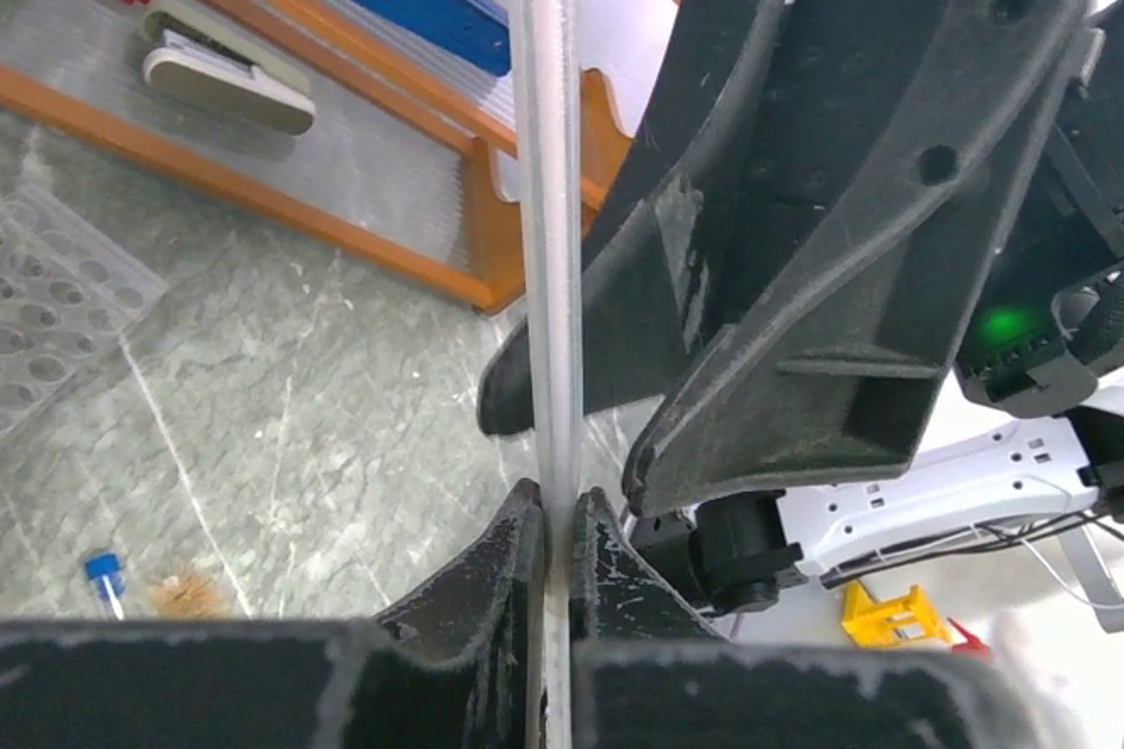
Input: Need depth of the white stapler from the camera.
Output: Around 17.7 in.
